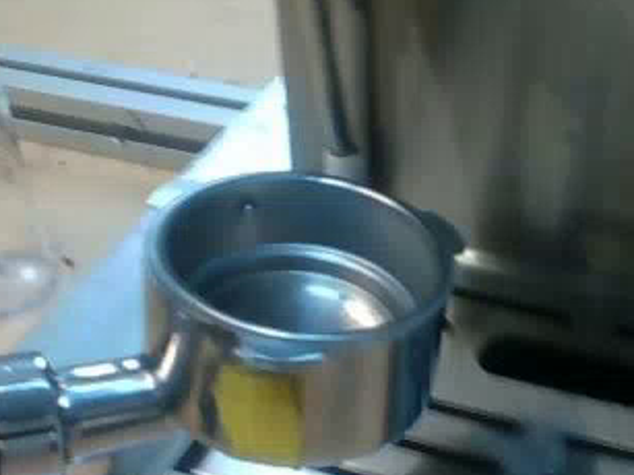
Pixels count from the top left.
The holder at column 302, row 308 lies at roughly 261 millimetres from the camera.
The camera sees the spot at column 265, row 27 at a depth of 665 millimetres.
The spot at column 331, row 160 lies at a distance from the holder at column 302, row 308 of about 140 millimetres.
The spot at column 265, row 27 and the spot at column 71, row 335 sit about 298 millimetres from each other.
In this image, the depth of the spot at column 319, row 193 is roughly 271 millimetres.
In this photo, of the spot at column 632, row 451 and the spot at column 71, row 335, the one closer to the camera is the spot at column 632, row 451.
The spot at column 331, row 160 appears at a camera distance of 396 millimetres.
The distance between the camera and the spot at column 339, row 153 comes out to 392 millimetres.
